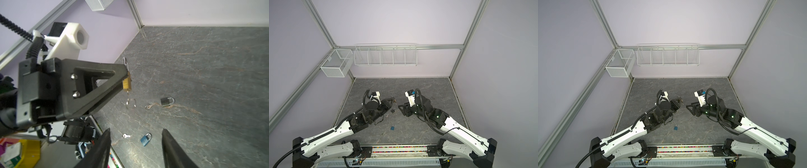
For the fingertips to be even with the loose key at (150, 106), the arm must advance 258 millimetres.
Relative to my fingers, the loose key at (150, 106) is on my right.
